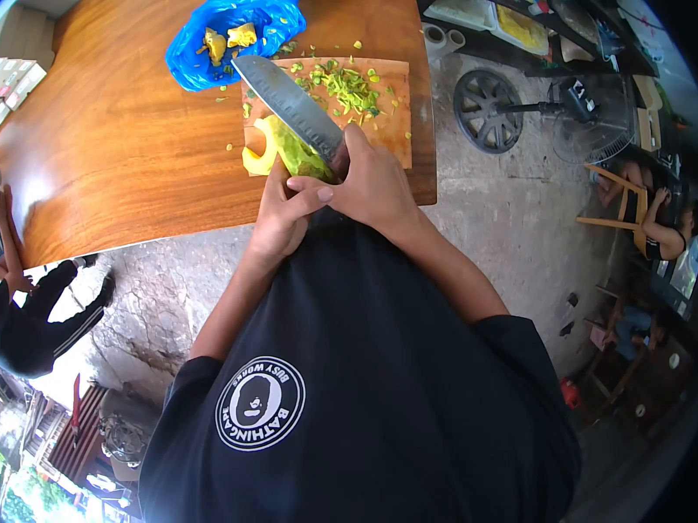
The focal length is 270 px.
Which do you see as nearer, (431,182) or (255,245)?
(255,245)

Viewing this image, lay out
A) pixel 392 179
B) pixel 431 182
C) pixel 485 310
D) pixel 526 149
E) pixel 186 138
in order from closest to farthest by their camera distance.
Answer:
pixel 392 179
pixel 485 310
pixel 186 138
pixel 431 182
pixel 526 149

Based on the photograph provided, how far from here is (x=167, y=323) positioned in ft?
5.206

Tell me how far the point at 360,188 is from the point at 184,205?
487mm

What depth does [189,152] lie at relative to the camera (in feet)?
1.620

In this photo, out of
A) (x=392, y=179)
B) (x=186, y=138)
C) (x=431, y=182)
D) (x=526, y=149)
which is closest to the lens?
(x=392, y=179)

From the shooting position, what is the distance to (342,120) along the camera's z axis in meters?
0.509

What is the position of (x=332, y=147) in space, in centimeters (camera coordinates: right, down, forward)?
(-1.6, -12.8, 28.2)

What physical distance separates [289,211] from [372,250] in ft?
0.349

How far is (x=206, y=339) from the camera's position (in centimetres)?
31.1

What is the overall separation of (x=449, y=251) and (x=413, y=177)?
1.142 feet

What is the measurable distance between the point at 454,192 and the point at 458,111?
469 mm

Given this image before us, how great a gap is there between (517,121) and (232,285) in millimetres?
1834

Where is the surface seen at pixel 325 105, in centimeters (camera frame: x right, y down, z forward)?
(-4.1, -32.0, 48.4)

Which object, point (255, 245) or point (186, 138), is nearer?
point (255, 245)

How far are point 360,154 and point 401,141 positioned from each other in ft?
1.095

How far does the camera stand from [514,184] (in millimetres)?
1481

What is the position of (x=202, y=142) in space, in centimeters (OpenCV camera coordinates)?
(-32.0, -26.8, 49.2)

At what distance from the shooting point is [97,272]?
1.338 m

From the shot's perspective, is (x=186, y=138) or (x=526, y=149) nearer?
(x=186, y=138)

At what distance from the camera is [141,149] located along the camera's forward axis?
462 mm

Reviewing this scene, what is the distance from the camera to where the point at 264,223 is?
0.887ft

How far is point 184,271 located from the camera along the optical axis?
144.9 cm
